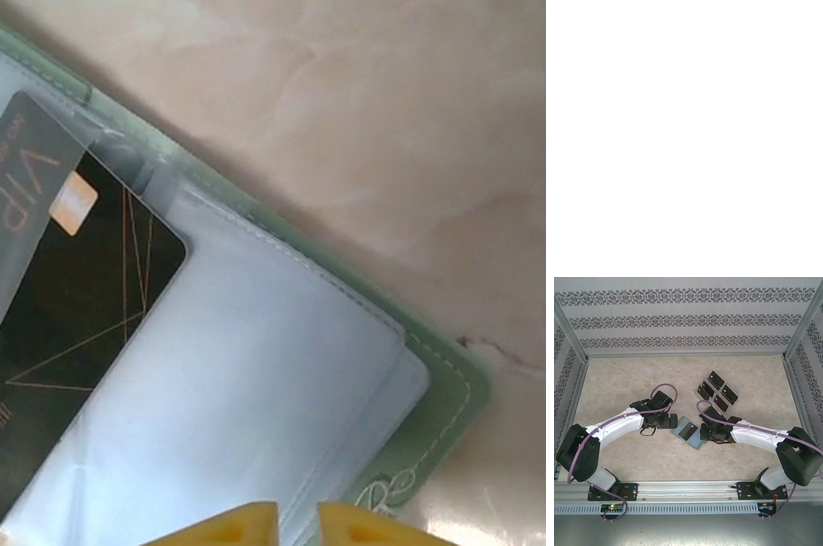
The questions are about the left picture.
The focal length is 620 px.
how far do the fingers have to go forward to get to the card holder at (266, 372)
Approx. 37 mm.
